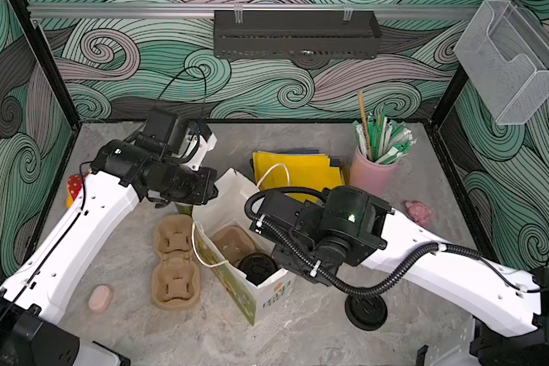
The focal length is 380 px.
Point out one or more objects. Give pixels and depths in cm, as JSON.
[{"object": "pink oval soap", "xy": [100, 297], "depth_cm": 84.8}]
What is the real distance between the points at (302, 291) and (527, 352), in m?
0.521
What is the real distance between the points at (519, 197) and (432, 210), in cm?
19.3
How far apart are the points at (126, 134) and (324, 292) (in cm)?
74.2
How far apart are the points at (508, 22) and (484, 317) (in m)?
0.780
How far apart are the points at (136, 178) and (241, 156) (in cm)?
66.4
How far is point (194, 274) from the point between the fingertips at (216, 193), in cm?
22.0
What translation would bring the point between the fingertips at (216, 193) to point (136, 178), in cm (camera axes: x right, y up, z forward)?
-9.1, 4.8, -25.1
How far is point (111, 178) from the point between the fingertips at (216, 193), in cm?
29.0
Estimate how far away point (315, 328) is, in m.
0.834
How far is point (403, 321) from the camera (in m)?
0.836
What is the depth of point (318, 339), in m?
0.813
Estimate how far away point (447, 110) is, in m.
1.206
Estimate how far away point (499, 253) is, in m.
0.984
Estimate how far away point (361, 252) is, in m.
0.424
